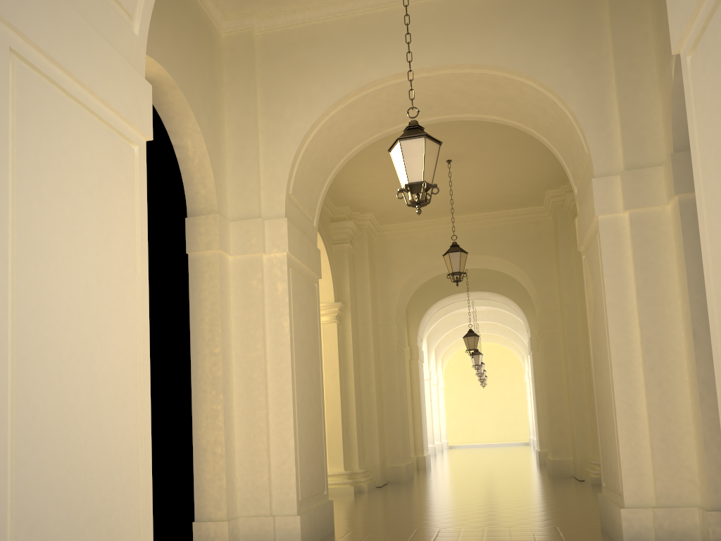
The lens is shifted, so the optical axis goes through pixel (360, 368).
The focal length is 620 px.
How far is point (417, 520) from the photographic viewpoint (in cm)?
915

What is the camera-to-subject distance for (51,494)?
3.30m

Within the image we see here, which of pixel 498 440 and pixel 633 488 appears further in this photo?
pixel 498 440

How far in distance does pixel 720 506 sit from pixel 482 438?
117 ft

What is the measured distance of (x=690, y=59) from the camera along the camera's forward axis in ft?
11.8

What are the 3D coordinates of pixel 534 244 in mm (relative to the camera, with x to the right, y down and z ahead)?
(4293, -3086, 15251)

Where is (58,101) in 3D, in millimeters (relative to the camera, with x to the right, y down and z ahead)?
(-1755, -1553, 3587)

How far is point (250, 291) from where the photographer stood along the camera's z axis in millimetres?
7472

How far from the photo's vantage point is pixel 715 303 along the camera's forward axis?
3.50 m

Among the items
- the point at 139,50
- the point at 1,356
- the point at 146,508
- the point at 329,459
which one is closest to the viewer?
the point at 1,356

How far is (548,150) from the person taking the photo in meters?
12.0

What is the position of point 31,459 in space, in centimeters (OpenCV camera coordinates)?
(-170, 47, 318)

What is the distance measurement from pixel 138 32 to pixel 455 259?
26.9ft

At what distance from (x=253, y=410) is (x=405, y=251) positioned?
9610 mm

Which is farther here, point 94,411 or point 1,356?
point 94,411

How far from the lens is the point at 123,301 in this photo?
4.08 m

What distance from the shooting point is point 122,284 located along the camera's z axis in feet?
13.4

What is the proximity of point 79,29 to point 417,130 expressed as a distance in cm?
286

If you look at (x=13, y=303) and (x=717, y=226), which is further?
(x=717, y=226)

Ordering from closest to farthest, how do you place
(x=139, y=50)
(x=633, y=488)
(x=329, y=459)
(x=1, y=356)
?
(x=1, y=356) → (x=139, y=50) → (x=633, y=488) → (x=329, y=459)

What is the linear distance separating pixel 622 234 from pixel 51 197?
18.5 feet

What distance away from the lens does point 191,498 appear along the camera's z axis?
7.03 meters

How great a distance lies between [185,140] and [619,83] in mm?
4889
